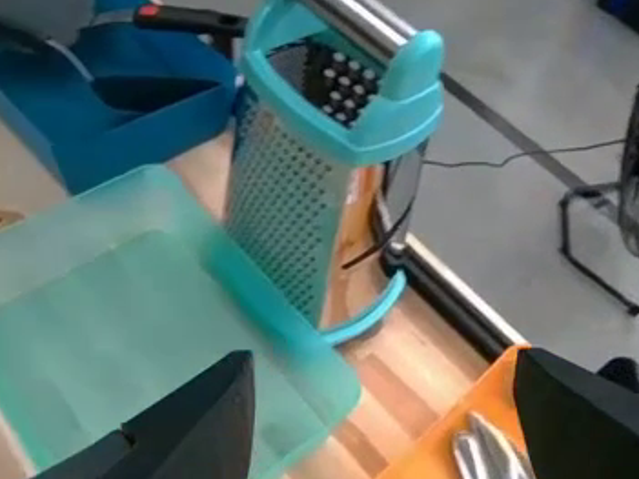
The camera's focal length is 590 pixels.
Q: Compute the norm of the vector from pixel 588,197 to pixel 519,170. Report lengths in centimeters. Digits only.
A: 23.9
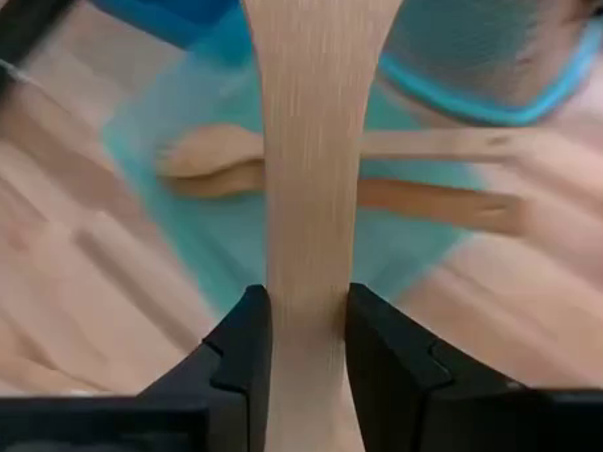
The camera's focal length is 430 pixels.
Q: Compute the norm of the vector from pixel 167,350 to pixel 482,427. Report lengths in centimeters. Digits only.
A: 34.1
